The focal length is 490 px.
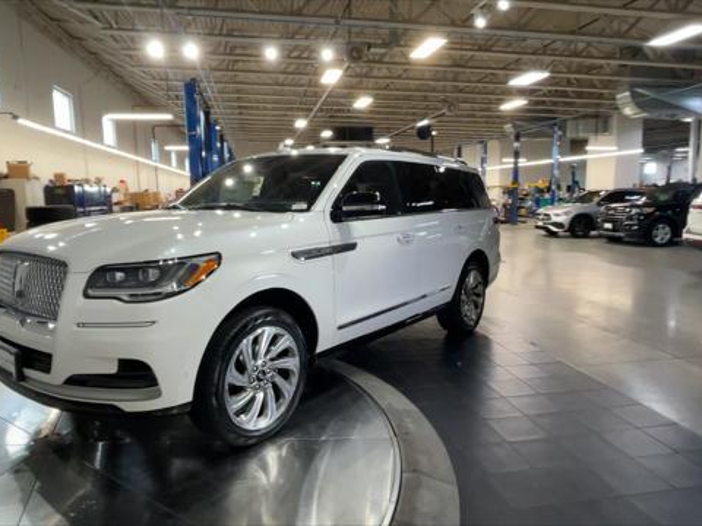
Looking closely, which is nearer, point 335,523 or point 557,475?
point 335,523

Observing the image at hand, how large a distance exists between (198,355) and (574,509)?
1858mm

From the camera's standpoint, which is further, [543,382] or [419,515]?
[543,382]

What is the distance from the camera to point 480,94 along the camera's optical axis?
17.6m

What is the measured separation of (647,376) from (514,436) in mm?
1720

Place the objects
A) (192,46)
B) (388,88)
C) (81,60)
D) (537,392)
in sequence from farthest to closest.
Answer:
1. (388,88)
2. (81,60)
3. (192,46)
4. (537,392)

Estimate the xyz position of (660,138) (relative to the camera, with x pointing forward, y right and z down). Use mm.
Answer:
(31473, 19590, -7929)

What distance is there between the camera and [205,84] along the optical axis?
575 inches

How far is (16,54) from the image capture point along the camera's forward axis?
10.5 m

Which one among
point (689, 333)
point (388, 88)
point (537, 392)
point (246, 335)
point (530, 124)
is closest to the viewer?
point (246, 335)

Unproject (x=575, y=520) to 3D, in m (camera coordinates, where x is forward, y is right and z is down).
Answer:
(2.18, 0.99, 1.14)

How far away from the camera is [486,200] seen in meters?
5.19

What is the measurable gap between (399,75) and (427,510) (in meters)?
14.9

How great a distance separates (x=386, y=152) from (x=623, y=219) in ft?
38.1

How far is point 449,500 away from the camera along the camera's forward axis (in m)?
2.30

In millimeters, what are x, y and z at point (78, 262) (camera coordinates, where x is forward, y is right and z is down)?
(2160, -1213, -3)

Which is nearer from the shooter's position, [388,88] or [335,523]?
[335,523]

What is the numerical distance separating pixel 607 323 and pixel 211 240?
15.8ft

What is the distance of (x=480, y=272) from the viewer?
16.4 ft

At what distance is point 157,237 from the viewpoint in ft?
7.55

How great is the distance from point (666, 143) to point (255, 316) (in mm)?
39432

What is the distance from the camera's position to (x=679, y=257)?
10.9m

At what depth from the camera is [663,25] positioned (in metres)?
11.9
